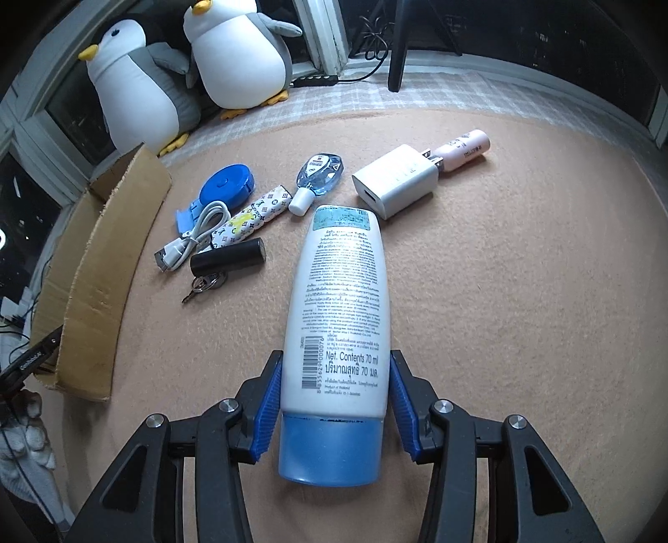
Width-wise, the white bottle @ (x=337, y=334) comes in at 4.5 cm.
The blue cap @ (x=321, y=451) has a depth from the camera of 8.2 cm.
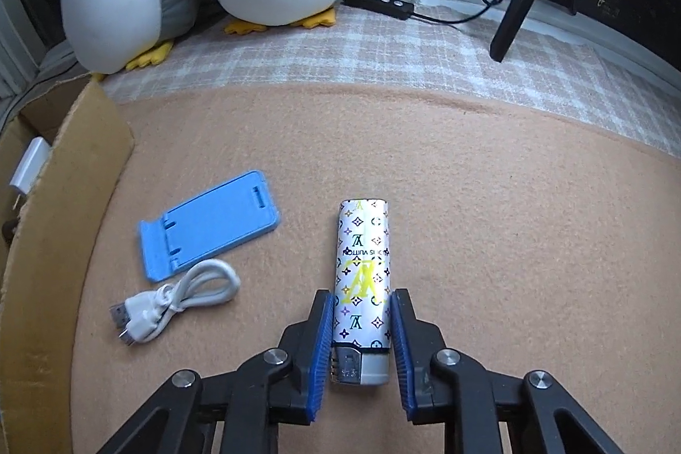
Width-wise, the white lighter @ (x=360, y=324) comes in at 2.2 cm.
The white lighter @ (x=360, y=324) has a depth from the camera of 11.1 cm.
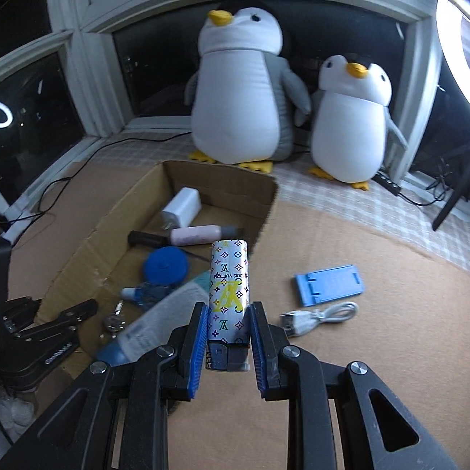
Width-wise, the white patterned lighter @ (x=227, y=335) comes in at 2.1 cm.
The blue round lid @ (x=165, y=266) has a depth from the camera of 23.2 cm.
